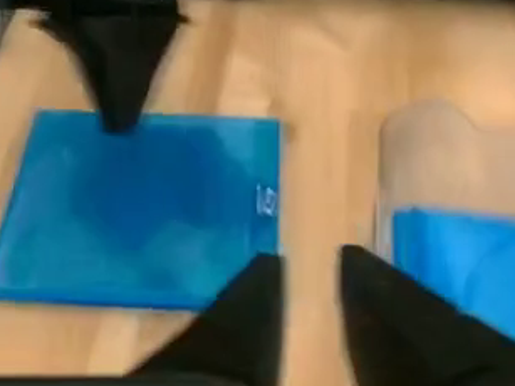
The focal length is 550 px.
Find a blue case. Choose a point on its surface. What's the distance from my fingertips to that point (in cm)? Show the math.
Where the fingertips would meet: pixel (312, 265), depth ≈ 10.9 cm
Blue case: pixel (143, 213), depth ≈ 34.2 cm
Forward = object depth - fingertip depth = 34.2 - 10.9 = 23.3 cm
Right of the fingertips ≈ -8.3 cm
Down from the fingertips ≈ 0.7 cm
Total distance = √(forward² + right² + down²) = √(23.3² + (-8.3)² + 0.7²) = 24.7 cm
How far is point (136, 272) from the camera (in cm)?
32.1
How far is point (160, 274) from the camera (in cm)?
32.0
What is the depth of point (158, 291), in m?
0.315
